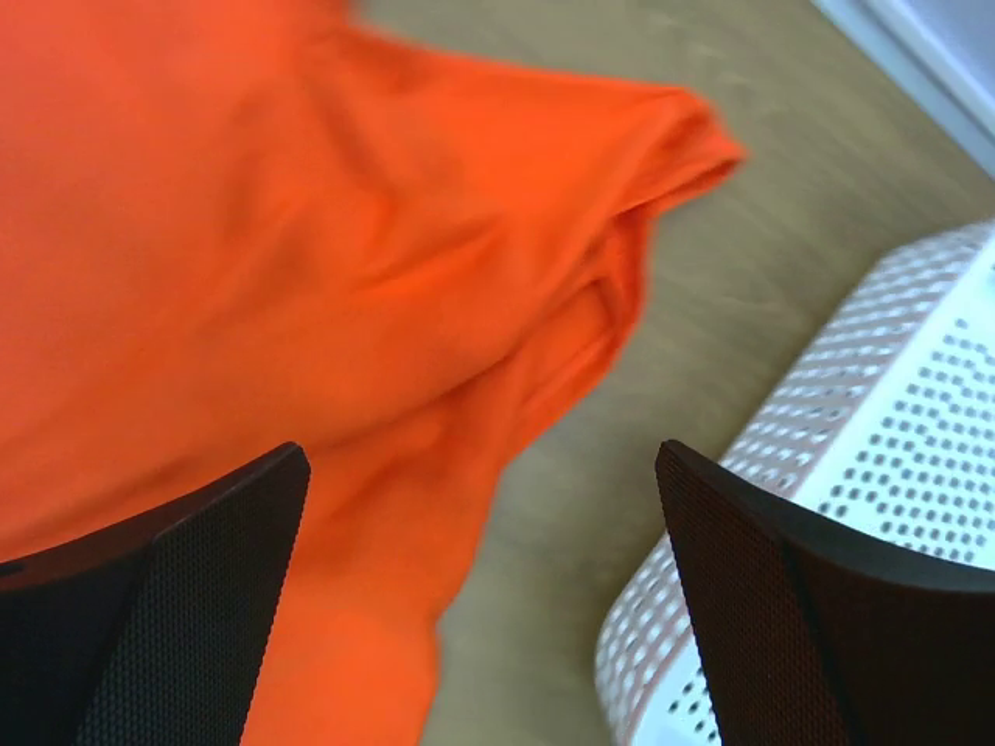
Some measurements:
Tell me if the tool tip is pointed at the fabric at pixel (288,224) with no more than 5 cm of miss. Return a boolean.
False
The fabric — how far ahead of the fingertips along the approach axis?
12.3 cm
